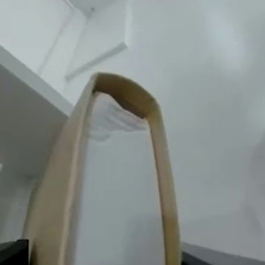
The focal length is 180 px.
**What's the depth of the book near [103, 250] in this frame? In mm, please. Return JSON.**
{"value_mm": 64}

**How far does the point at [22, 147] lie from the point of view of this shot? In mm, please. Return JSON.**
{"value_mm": 194}

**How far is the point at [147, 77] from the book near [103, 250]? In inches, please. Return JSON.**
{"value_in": 11.6}

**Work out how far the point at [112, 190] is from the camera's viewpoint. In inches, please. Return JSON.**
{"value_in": 3.2}

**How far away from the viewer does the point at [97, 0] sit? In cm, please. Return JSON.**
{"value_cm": 62.4}

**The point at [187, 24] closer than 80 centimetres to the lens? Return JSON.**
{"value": true}

